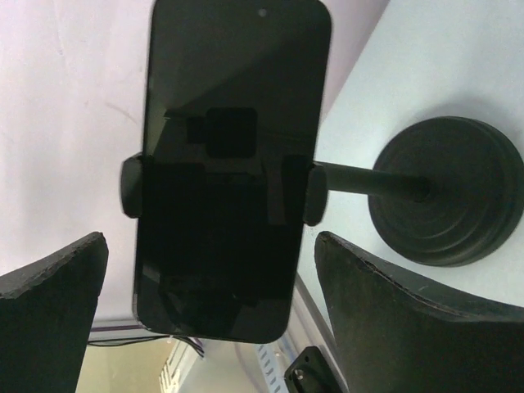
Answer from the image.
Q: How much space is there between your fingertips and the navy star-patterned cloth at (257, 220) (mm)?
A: not in frame
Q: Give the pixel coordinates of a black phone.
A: (229, 164)
